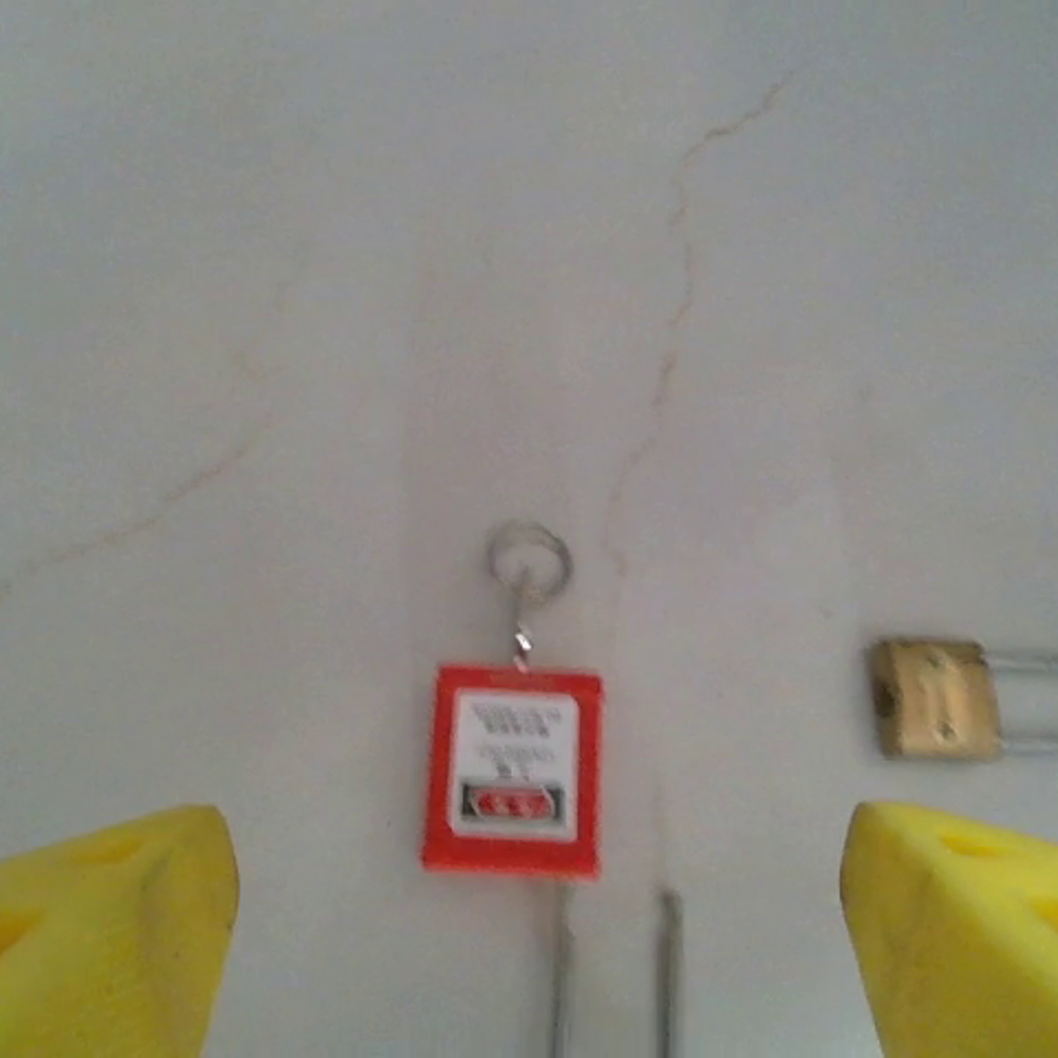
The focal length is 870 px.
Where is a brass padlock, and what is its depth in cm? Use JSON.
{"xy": [931, 684], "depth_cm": 21.3}
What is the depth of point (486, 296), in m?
0.260
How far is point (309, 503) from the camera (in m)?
0.232
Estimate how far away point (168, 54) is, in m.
0.287
